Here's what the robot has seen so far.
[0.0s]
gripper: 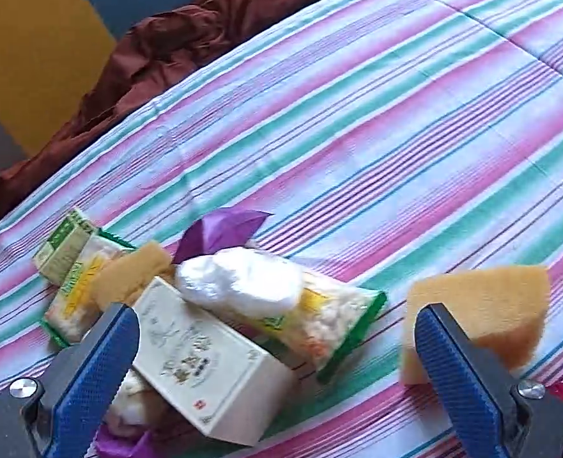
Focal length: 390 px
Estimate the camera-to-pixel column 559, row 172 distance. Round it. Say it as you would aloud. twenty-one centimetres
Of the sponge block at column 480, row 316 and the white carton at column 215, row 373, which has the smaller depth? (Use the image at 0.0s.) the sponge block
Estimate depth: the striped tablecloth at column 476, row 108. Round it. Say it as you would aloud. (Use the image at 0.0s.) twenty-seven centimetres
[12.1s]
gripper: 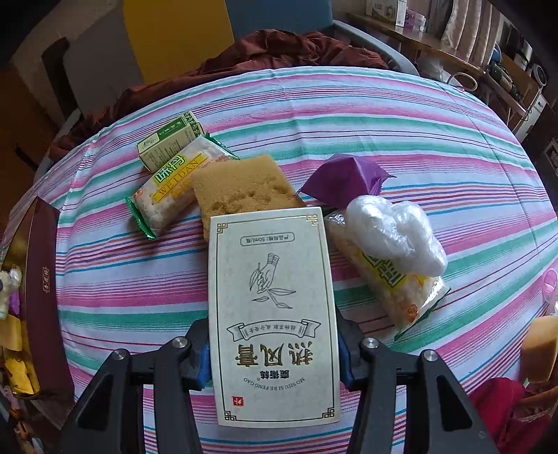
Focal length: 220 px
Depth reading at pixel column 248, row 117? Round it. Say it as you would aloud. twenty-two centimetres
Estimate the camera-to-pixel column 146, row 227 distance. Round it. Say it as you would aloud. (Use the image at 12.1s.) sixteen centimetres
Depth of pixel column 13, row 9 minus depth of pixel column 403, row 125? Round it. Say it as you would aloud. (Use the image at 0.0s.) thirty-seven centimetres
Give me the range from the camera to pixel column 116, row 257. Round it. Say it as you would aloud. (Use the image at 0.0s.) thirty centimetres
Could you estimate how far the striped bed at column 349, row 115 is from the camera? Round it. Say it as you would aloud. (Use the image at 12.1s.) twenty centimetres
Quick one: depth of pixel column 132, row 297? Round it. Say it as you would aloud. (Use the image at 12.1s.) fifteen centimetres
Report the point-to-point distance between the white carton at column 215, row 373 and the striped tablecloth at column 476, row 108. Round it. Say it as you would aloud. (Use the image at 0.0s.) twenty-six centimetres
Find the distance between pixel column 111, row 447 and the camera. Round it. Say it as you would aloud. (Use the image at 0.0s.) nineteen centimetres
